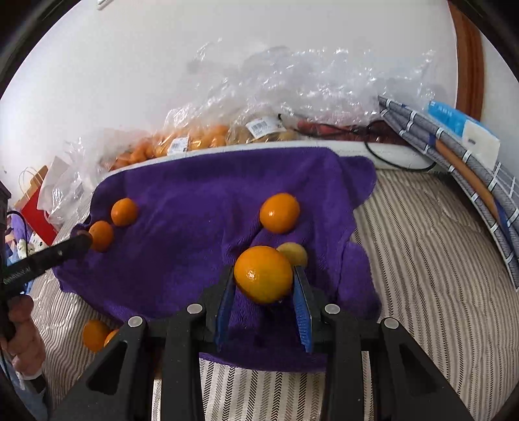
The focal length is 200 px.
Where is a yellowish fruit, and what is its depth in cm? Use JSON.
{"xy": [294, 252], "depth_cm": 13.2}
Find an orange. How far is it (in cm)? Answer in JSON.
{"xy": [263, 275], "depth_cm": 10.0}
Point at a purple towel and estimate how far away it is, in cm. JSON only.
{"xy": [199, 205], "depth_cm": 22.1}
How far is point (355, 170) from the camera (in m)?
0.193
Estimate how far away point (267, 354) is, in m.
0.083
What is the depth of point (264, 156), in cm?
22.2
